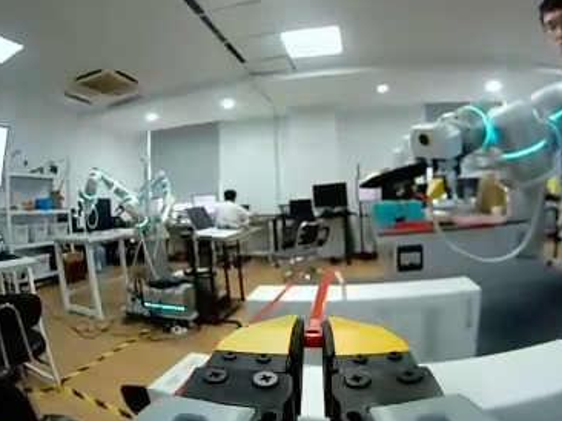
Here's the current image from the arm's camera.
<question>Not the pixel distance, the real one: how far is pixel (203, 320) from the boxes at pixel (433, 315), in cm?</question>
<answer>Straight line: 253.9 cm.</answer>
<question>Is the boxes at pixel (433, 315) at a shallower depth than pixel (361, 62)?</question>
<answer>yes</answer>
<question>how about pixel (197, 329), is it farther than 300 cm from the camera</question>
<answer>no</answer>
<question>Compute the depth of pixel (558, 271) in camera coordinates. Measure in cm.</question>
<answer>Its depth is about 58.0 cm.</answer>
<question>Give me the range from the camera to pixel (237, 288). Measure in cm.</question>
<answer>It's roughly 362.6 cm from the lens.</answer>
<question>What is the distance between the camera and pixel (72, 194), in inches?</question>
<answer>About 174.3 in from the camera.</answer>
